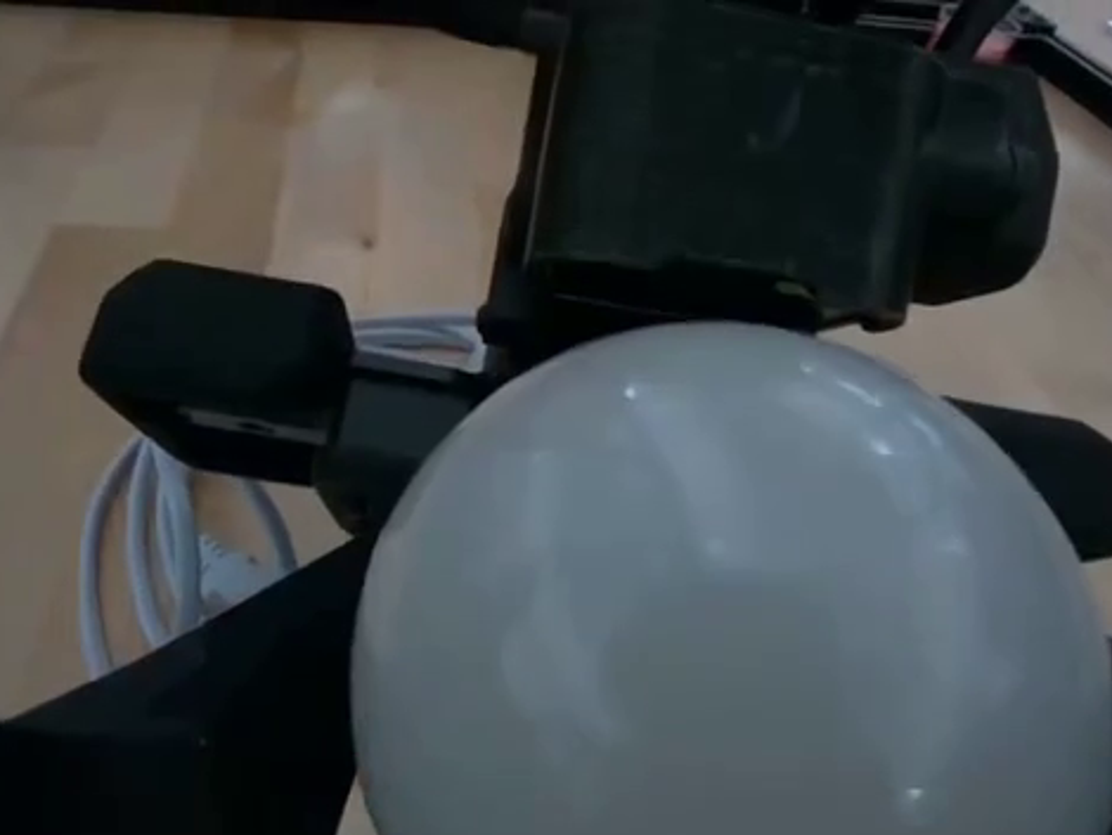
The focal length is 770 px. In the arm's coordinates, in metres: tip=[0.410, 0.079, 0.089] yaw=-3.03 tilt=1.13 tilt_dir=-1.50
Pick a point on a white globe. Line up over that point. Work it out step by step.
White globe: at (732, 635)
Where the gripper would land: (544, 804)
Offset right in the picture ≈ 0.001 m
Offset up in the picture ≈ -0.032 m (measured parallel to the ground, though from here the point appears above the landing spot)
Picture right, in the arm's axes = (cos(yaw), sin(yaw)) = (cos(-3.03), sin(-3.03)) = (-0.994, -0.111)
Picture up, in the arm's axes = (-sin(yaw), cos(yaw)) = (0.111, -0.994)
Move = offset right · picture right + offset up · picture up = 0.001 · (-0.994, -0.111) + (-0.032) · (0.111, -0.994) = (-0.005, 0.032) m
Target = tip + move = (0.410, 0.079) + (-0.005, 0.032) = (0.405, 0.111) m
Length of the move = √((-0.005)² + 0.032²) = 0.032 m
Lined up to begin with (within 0.02 m)? 0.032 ≥ 0.02, so no
